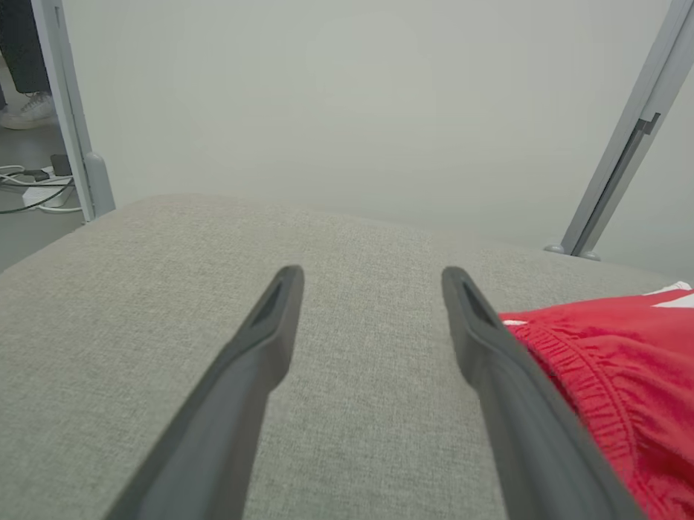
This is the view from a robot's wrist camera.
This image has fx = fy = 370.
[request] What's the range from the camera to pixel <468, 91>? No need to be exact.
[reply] 0.56 m.
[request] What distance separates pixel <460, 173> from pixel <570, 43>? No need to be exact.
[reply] 0.25 m.
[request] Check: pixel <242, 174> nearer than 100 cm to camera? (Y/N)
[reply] Y.
